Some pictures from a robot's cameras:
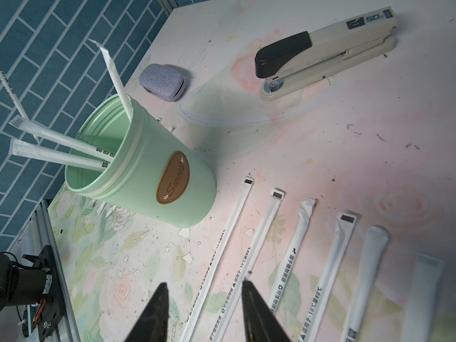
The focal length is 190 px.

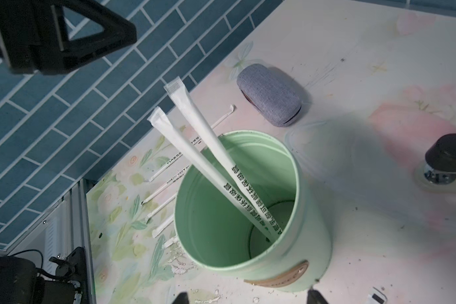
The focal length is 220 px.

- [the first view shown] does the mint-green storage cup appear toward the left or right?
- Left
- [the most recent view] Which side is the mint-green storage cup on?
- Right
